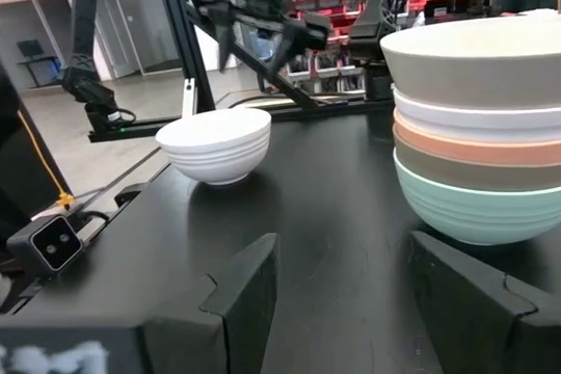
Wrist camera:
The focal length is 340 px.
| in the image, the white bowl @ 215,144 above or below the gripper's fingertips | Above |
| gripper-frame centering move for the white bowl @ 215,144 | Left: 0.12 metres, then down: 0.03 metres |
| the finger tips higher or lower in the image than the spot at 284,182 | Lower |
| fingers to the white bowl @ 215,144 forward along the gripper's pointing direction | 0.28 metres |
